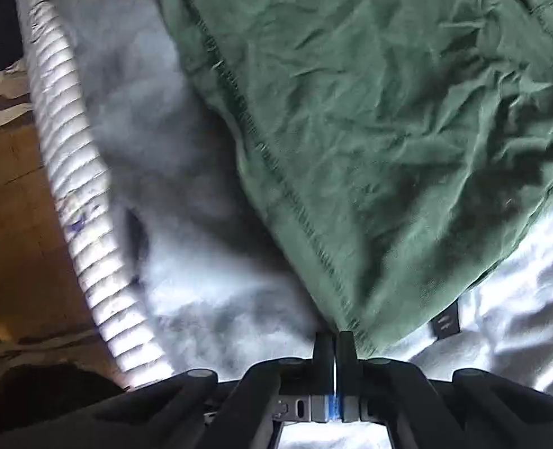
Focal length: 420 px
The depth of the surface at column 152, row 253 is 17 cm.
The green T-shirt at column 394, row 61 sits 24 cm from the camera.
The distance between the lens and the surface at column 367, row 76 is 22 cm.
